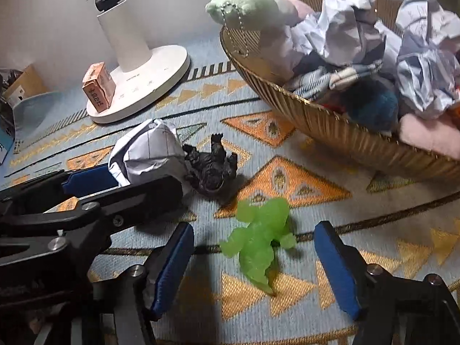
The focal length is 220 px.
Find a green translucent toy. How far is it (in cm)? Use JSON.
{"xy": [261, 237], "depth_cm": 11.1}
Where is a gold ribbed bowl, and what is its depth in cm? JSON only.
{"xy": [356, 144], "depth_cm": 8.1}
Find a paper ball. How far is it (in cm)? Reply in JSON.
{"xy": [148, 152], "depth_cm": 11.5}
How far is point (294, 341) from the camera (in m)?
0.088
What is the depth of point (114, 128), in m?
0.212
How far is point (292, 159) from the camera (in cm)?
15.3
